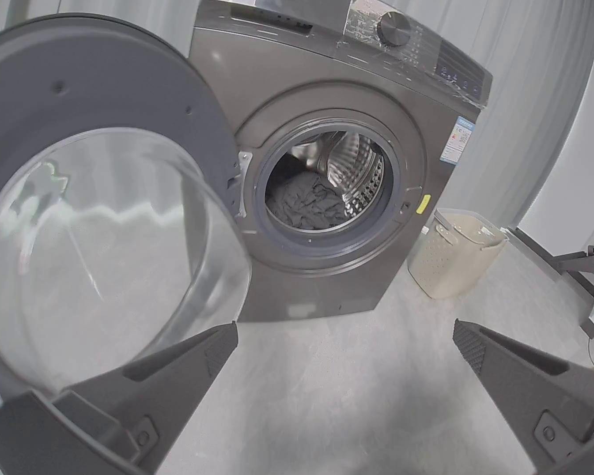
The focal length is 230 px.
* **more distant: the surface at (x=195, y=156) or the surface at (x=266, y=109):** the surface at (x=266, y=109)
* **camera-to-surface at (x=322, y=199) distance:** 64 centimetres
* **the surface at (x=512, y=312) distance from viewpoint:** 88 centimetres
* **Euclidean distance the surface at (x=529, y=205) to the surface at (x=302, y=23):** 260 centimetres
* **the surface at (x=302, y=23) depth (from camera):** 24 centimetres
* **the surface at (x=372, y=19) depth:** 24 centimetres
* **the surface at (x=529, y=205) observed depth:** 152 centimetres
